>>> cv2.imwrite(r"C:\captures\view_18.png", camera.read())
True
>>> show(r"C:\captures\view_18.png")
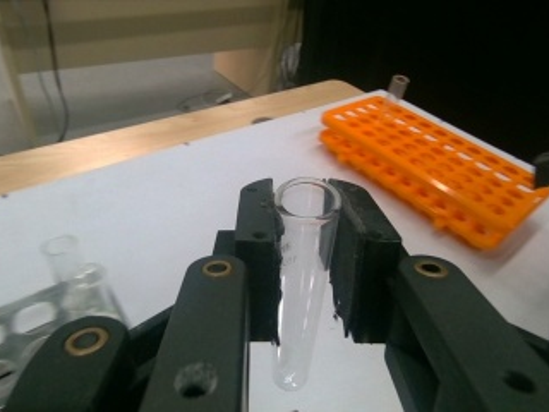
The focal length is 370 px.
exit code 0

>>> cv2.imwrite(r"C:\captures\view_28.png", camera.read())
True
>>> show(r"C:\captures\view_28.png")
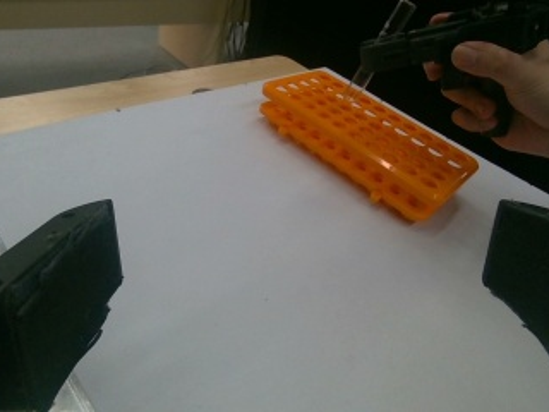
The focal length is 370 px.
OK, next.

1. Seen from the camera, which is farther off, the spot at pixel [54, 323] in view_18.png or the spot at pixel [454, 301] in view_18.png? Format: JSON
{"result": "spot at pixel [54, 323] in view_18.png"}
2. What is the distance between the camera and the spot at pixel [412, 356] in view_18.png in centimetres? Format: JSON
{"result_cm": 7.5}
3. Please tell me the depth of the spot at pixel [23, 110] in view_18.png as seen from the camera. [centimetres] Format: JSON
{"result_cm": 140.1}
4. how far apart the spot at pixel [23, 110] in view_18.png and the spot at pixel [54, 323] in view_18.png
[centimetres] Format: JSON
{"result_cm": 155.2}
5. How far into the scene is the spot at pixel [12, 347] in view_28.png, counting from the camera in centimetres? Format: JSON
{"result_cm": 5.6}
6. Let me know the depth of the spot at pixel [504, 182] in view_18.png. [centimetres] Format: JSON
{"result_cm": 39.7}
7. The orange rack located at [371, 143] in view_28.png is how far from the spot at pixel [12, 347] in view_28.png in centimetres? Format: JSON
{"result_cm": 38.4}
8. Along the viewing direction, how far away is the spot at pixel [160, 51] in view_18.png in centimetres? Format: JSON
{"result_cm": 154.2}
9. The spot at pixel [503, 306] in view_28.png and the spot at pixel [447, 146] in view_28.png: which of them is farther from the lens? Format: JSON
{"result": "spot at pixel [447, 146] in view_28.png"}
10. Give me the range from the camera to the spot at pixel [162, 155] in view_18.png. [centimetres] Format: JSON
{"result_cm": 43.4}
